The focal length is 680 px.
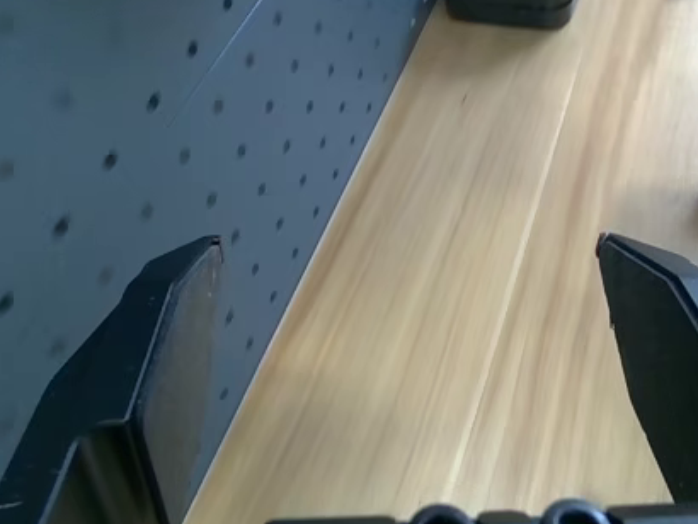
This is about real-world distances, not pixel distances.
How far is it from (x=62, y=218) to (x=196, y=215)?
0.061 metres

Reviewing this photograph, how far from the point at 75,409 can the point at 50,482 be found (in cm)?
1.1

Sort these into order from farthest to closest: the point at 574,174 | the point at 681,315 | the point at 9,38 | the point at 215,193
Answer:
1. the point at 574,174
2. the point at 215,193
3. the point at 9,38
4. the point at 681,315

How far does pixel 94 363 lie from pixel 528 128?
1.041ft

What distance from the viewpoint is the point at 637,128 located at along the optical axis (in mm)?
350

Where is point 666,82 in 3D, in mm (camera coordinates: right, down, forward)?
(181, -103, 365)

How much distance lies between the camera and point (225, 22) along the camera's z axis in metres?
0.230

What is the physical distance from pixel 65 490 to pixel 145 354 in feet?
0.066

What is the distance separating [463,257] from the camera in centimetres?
32.5

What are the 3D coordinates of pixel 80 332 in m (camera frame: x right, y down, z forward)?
(-0.079, 0.021, 0.199)

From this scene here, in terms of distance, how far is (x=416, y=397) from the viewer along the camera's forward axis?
29.1 centimetres

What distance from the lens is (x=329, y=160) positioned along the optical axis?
0.333 m

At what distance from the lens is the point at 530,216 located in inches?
13.03

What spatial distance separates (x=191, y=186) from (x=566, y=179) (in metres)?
0.199

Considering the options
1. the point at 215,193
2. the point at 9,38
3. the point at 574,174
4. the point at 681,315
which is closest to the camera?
the point at 681,315

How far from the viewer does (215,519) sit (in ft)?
0.913

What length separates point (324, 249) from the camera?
0.341 metres

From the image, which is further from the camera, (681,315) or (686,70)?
(686,70)

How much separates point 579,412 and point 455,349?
0.060 metres

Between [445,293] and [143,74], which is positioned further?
[445,293]

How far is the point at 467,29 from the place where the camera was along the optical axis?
0.415 m

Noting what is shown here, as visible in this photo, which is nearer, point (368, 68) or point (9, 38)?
point (9, 38)

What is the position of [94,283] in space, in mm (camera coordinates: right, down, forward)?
(-75, 6, 200)
